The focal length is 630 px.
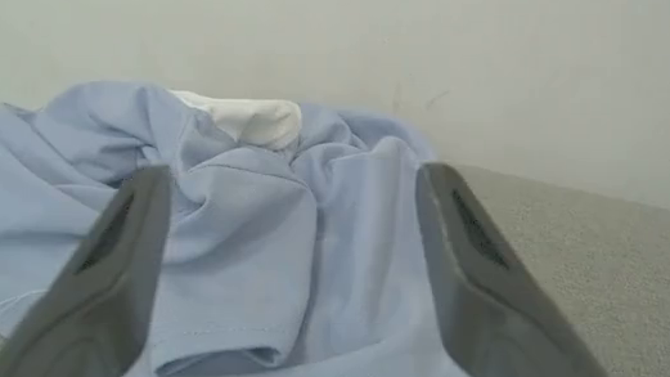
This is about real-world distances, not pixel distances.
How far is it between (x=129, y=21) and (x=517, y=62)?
41.0cm

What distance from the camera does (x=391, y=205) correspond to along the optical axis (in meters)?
0.362

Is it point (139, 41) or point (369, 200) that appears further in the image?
point (139, 41)

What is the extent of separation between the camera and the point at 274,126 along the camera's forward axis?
392 mm

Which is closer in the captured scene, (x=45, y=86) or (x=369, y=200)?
(x=369, y=200)

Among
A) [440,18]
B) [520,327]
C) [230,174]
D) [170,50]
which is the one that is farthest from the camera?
[170,50]

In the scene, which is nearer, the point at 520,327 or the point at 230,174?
the point at 520,327

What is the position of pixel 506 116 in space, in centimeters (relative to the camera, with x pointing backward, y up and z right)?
(-61.6, 7.1, 16.6)

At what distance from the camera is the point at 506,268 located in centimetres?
8.7

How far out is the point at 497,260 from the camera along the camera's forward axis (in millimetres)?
89

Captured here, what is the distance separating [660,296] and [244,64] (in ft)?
1.483

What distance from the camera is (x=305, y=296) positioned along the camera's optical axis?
304mm

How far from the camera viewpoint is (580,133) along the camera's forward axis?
0.605m

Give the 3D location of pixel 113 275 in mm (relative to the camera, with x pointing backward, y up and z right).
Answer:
(-80, -11, -28)

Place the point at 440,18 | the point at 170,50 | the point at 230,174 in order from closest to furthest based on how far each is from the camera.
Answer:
the point at 230,174
the point at 440,18
the point at 170,50

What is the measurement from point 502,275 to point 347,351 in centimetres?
21.8

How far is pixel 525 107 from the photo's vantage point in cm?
60.6

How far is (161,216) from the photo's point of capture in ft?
0.320

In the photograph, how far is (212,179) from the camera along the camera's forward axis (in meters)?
0.301

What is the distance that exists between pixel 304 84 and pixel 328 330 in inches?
15.48

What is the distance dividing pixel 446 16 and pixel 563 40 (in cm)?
10.7

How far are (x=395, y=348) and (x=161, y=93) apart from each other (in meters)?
0.204

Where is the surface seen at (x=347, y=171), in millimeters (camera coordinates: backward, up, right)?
(-368, 10, 7)
